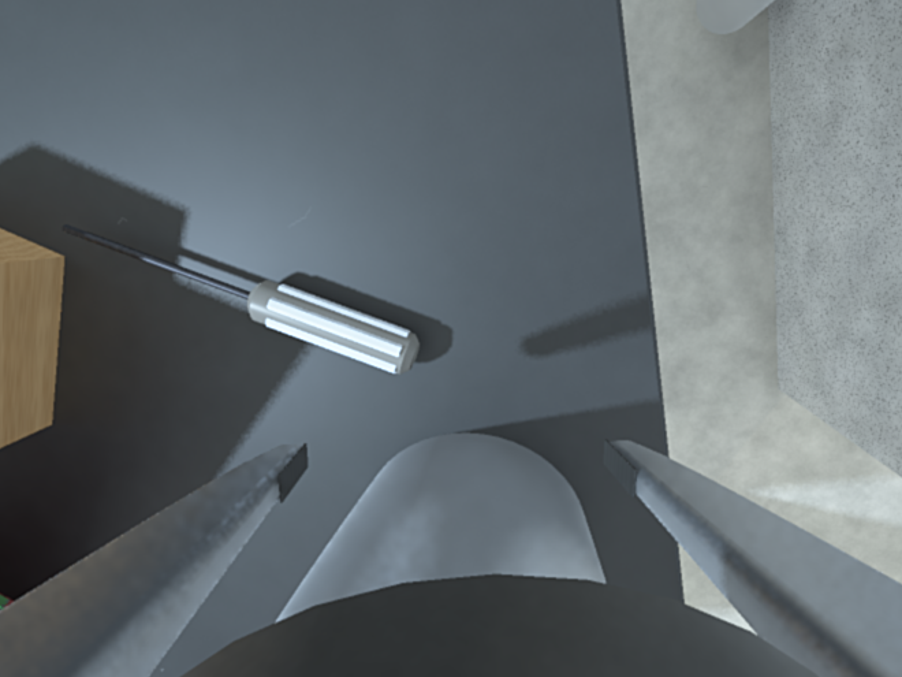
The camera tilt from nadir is 18°.
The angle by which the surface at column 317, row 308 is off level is 53°.
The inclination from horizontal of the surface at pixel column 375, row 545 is 87°.
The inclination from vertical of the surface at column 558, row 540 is 3°.
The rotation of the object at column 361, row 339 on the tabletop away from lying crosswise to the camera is 18°.
